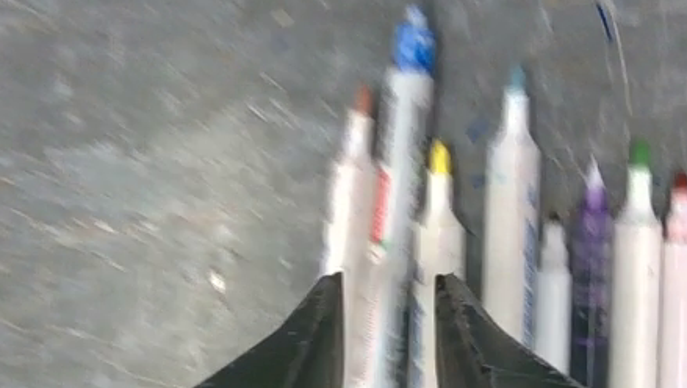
### Camera-to-pens at [639, 288] range (mm)?
163mm

### Find which of point [0, 154] and point [284, 368] lies farther from the camera.
point [0, 154]

### Checking: how far is point [384, 28] from my camera right now (mm)?
181mm

### Camera distance of point [354, 373] (mm)?
176mm

### Find the depth of point [453, 172]. (Unit: mm)
179mm

